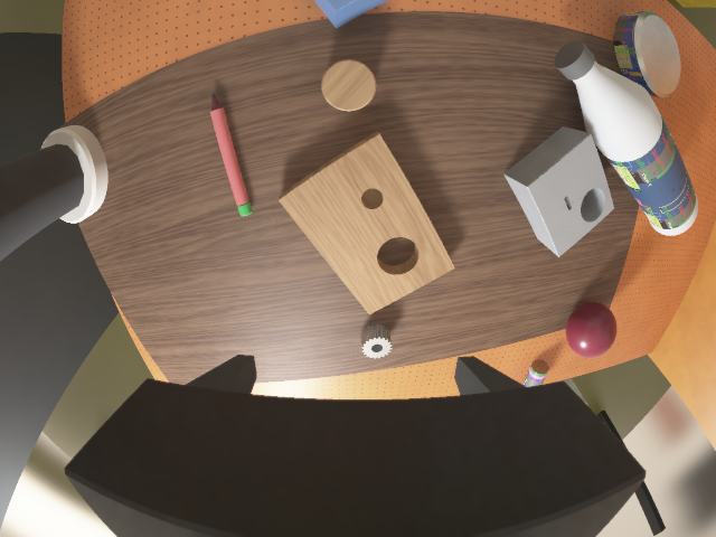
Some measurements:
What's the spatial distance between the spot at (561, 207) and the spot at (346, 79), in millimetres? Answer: 183 mm
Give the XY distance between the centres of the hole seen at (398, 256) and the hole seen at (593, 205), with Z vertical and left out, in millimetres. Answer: 173 mm
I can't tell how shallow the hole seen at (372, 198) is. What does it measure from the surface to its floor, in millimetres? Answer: 9 mm
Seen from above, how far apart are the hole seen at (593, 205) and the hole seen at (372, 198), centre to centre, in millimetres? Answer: 185 mm
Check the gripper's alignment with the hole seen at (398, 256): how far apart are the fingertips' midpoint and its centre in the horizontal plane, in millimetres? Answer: 40 mm
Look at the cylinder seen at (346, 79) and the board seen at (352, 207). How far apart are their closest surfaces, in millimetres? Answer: 21 mm
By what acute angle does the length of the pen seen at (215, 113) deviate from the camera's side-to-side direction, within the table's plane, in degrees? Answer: 80°
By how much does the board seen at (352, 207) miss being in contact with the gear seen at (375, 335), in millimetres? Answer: 24 mm
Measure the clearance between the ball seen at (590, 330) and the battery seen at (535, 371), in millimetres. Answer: 47 mm
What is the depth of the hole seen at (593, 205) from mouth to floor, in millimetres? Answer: 26 mm
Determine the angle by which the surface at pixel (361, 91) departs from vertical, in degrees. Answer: 90°
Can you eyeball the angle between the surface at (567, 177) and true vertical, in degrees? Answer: 90°
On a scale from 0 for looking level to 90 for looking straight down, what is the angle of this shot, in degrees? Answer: 59°
